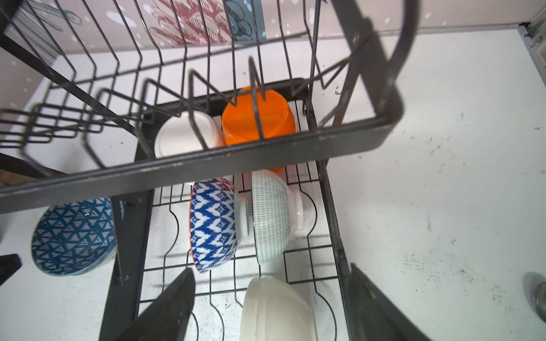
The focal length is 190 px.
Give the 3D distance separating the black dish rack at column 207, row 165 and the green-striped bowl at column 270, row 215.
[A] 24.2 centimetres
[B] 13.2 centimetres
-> B
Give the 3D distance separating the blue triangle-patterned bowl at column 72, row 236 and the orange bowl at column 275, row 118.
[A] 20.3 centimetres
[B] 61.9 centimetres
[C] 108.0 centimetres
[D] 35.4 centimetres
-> D
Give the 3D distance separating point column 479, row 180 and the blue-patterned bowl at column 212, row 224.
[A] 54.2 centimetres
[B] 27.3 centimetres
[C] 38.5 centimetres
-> C
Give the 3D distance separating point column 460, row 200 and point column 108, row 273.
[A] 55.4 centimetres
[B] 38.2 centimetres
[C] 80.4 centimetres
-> A
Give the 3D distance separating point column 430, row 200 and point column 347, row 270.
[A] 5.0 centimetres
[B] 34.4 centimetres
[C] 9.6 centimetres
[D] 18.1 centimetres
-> D
